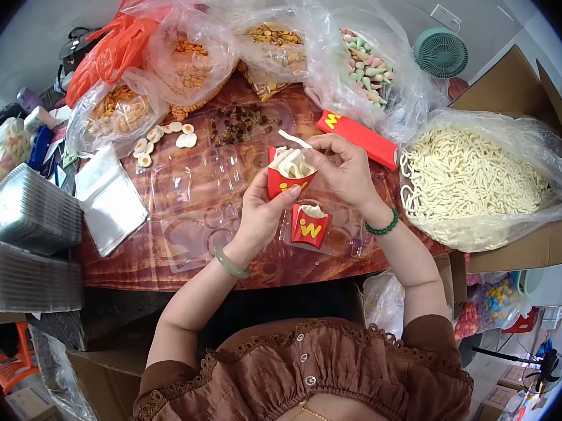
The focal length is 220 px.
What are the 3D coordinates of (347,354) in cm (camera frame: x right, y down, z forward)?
(8.2, 17.6, 21.1)

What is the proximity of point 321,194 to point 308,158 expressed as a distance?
190 mm

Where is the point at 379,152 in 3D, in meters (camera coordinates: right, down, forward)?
(0.241, -0.144, 0.476)

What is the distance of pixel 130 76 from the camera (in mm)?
338

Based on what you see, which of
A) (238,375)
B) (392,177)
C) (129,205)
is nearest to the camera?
(238,375)

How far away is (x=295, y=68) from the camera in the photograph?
1.482ft

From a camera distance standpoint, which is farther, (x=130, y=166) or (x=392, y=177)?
(x=392, y=177)

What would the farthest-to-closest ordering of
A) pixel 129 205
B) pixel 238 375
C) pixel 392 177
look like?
pixel 392 177, pixel 129 205, pixel 238 375

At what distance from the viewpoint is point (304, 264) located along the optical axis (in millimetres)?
430

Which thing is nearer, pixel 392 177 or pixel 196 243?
pixel 196 243

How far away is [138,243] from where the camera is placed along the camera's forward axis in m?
0.40

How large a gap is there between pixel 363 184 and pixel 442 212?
36.9 centimetres

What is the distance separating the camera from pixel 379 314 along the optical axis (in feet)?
2.14

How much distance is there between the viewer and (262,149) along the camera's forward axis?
0.47 meters

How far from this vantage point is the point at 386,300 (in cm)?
67.1

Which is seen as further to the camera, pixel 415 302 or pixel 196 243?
pixel 196 243

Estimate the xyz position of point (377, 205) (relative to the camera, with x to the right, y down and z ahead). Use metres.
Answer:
(0.137, -0.008, 0.285)

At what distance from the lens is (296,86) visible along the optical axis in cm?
52.7

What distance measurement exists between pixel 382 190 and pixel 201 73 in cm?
51.5

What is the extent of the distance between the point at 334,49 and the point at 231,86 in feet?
0.95

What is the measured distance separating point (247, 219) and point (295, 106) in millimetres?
369

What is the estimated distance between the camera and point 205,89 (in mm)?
387

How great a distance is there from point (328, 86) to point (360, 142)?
15.7 cm
